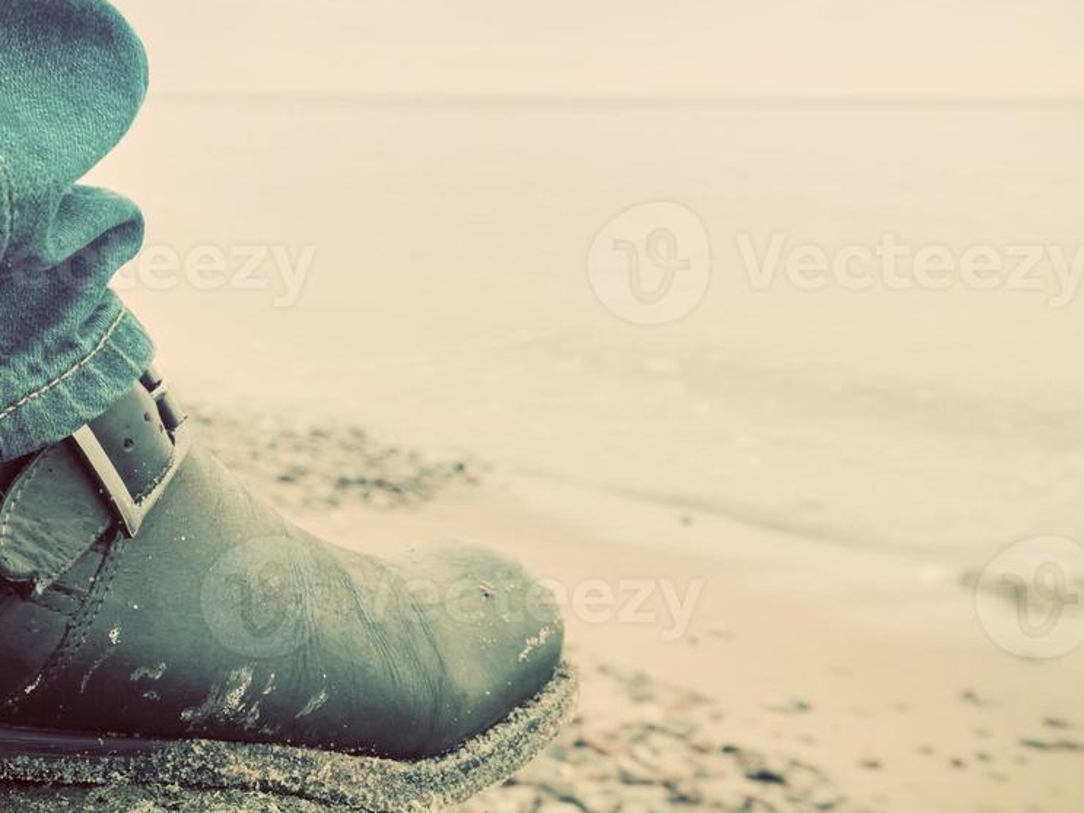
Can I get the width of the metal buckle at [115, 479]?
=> 3.0 centimeters
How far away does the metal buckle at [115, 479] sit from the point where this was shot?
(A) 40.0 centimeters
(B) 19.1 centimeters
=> (A)
